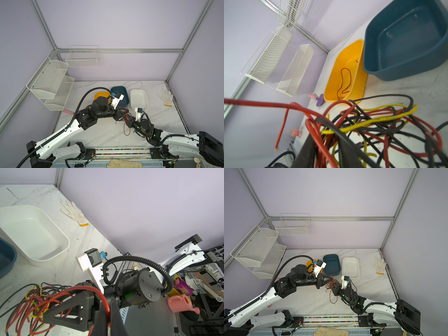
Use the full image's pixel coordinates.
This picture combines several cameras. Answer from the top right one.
The yellow bin at <360, 81> sits 23.5cm from the gripper's fingertips.
